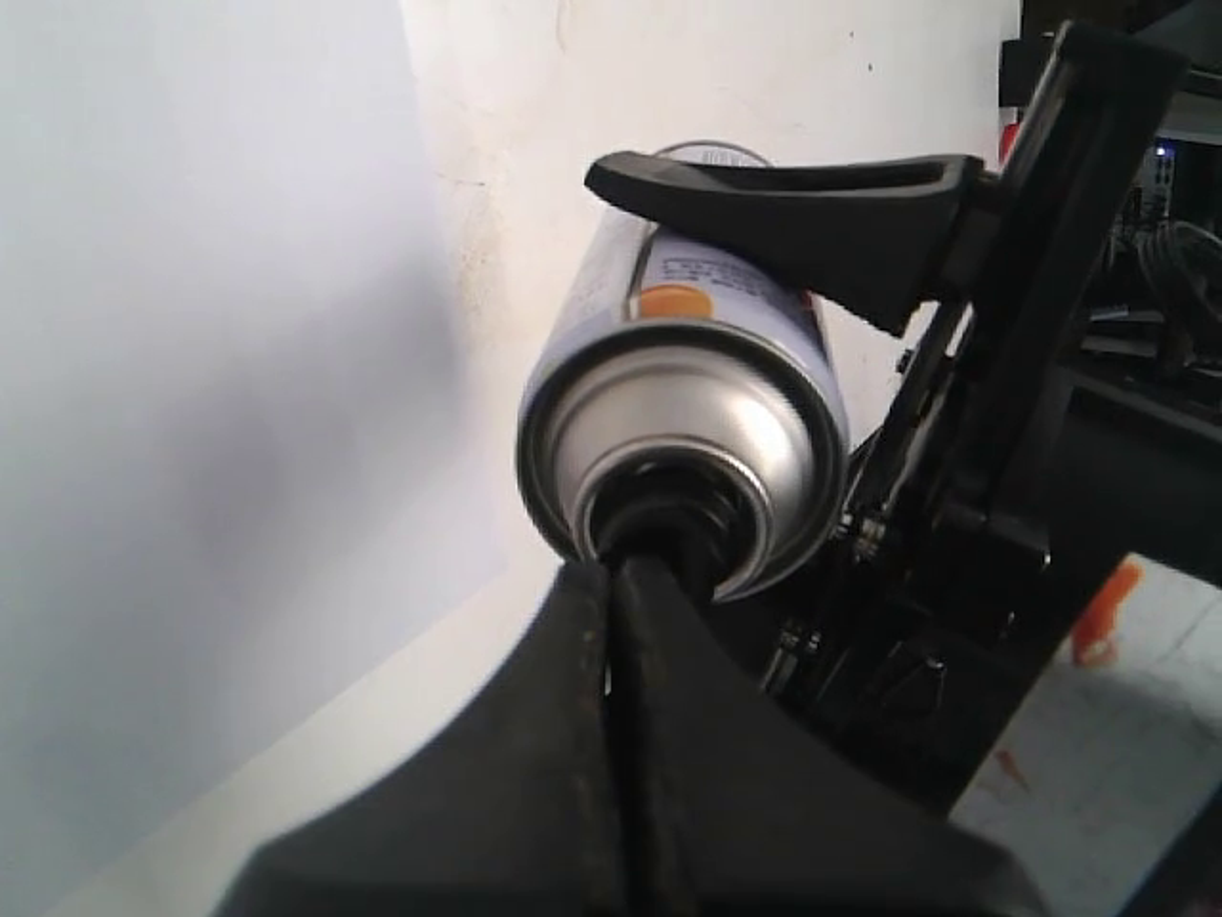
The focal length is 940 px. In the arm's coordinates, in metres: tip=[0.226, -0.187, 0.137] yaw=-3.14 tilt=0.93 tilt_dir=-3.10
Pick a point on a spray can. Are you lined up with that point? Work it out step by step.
Spray can: at (684, 425)
Spot straight below the gripper: (37, 421)
Error right in the picture: about 0.042 m
Error up in the picture: about 0.017 m
Picture right, in the arm's axes = (cos(yaw), sin(yaw)) = (cos(-3.14), sin(-3.14)) = (-1.000, -0.002)
Picture up, in the arm's axes = (-sin(yaw), cos(yaw)) = (0.002, -1.000)
Move = error right * picture right + error up * picture up = 0.042 * (-1.000, -0.002) + 0.017 * (0.002, -1.000) = (-0.042, -0.017) m
Goal = tip + move = (0.226, -0.187) + (-0.042, -0.017) = (0.184, -0.204) m
Length of the move = sqrt((-0.042)^2 + (-0.017)^2) = 0.045 m
Lined up (within 0.02 m)? 0.045 >= 0.02, so no
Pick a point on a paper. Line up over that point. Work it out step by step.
Paper: at (243, 507)
Spot straight below the gripper: (37, 421)
Error right in the picture: about 0.044 m
Error up in the picture: about -0.035 m
Picture right, in the arm's axes = (cos(yaw), sin(yaw)) = (cos(-3.14), sin(-3.14)) = (-1.000, -0.002)
Picture up, in the arm's axes = (-sin(yaw), cos(yaw)) = (0.002, -1.000)
Move = error right * picture right + error up * picture up = 0.044 * (-1.000, -0.002) + (-0.035) * (0.002, -1.000) = (-0.044, 0.035) m
Goal = tip + move = (0.226, -0.187) + (-0.044, 0.035) = (0.182, -0.152) m
Length of the move = sqrt((-0.044)^2 + 0.035^2) = 0.056 m
Lined up to begin with (within 0.02 m)? 0.056 >= 0.02, so no
